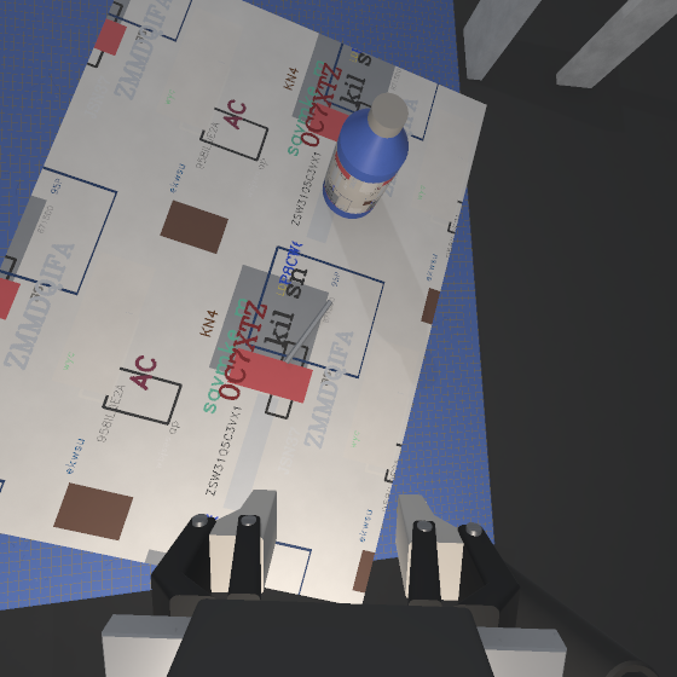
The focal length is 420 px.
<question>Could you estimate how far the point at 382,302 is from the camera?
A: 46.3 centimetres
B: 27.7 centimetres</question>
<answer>A</answer>
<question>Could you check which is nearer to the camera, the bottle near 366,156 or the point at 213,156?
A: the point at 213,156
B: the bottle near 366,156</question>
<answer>B</answer>
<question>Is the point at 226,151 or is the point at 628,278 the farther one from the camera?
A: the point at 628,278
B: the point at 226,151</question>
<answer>A</answer>
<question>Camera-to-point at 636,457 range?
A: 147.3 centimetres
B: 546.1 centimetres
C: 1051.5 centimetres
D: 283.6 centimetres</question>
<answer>A</answer>
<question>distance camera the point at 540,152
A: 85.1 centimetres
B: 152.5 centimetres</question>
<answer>B</answer>
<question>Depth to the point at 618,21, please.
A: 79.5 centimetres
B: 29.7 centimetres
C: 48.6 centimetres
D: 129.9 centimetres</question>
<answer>D</answer>
